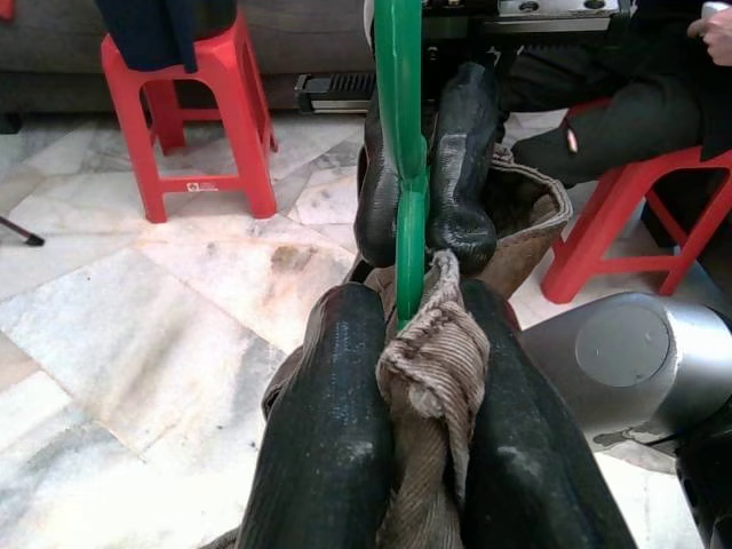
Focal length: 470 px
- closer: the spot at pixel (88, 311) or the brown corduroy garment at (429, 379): The brown corduroy garment at (429, 379)
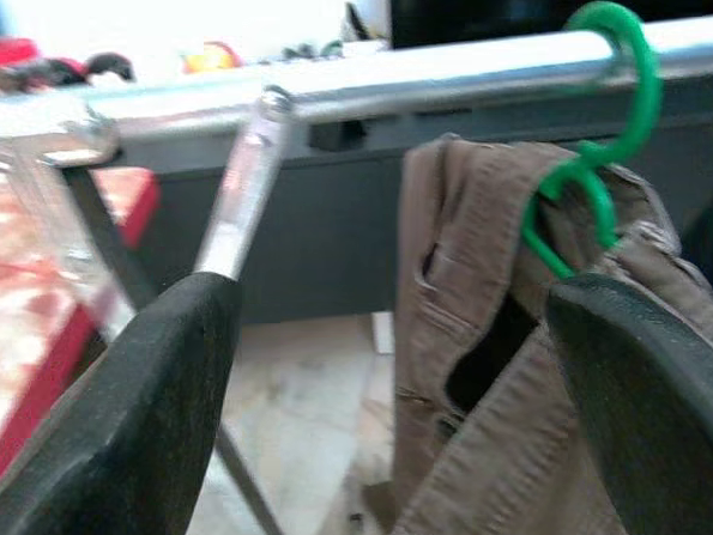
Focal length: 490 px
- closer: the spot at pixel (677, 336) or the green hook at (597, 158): The spot at pixel (677, 336)
